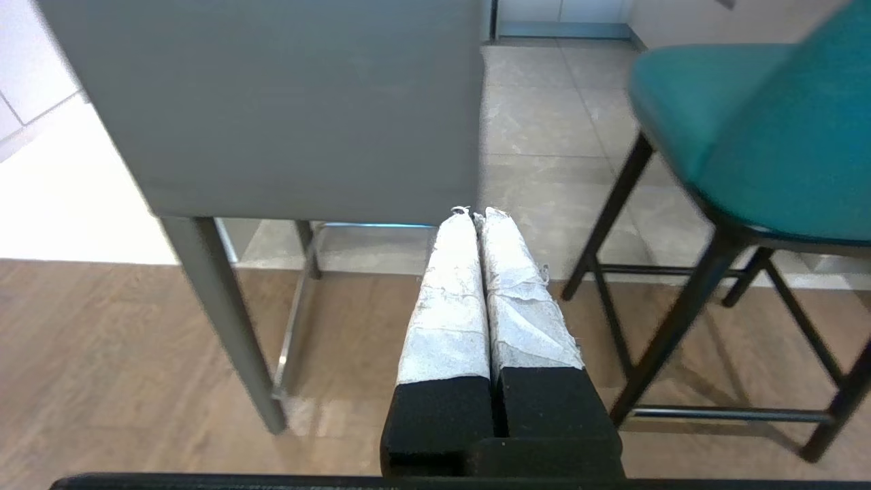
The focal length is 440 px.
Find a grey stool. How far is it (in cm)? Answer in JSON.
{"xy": [288, 107], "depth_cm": 41.0}
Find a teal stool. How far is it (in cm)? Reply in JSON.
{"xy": [754, 109], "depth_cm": 42.2}
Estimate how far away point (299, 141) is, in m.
0.433
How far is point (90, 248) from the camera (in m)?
1.258
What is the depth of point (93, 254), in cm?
124.0
